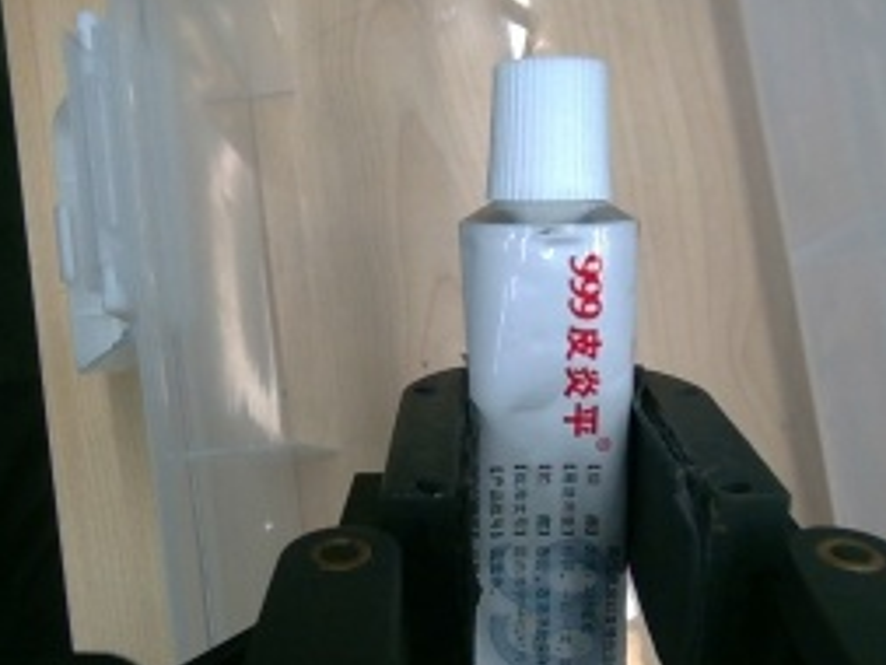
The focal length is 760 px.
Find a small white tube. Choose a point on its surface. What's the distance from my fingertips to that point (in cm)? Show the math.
Where the fingertips would meet: pixel (542, 428), depth: about 11.2 cm
Small white tube: pixel (548, 239), depth: about 8.7 cm
Ahead = object depth - fingertip depth = 8.7 - 11.2 = -2.5 cm
Right of the fingertips: about -0.1 cm
Down from the fingertips: about -2.3 cm
Distance = sqrt(ahead^2 + right^2 + down^2) = sqrt((-2.5)^2 + (-0.1)^2 + (-2.3)^2) = 3.4 cm
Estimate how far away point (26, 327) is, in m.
0.254
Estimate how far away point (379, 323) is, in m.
0.245
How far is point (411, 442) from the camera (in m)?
0.086
